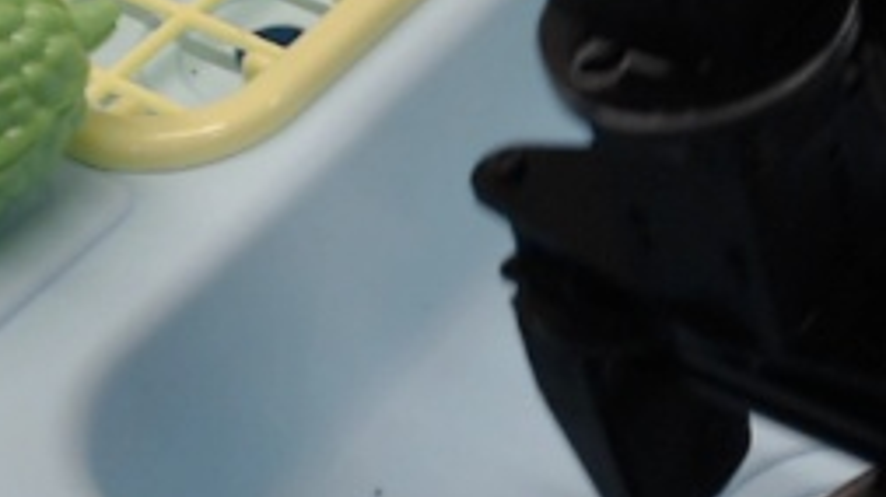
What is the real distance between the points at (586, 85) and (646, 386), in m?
0.083
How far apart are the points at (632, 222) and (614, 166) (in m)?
0.010
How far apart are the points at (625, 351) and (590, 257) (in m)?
0.024
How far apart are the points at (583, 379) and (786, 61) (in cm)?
8.2
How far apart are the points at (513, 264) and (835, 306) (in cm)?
6.5
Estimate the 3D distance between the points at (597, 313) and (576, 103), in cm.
6.8
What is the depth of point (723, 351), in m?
0.284
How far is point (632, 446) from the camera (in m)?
0.326
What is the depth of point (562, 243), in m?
0.302
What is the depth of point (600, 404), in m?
0.316
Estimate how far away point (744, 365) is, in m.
0.302
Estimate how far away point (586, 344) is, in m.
0.311
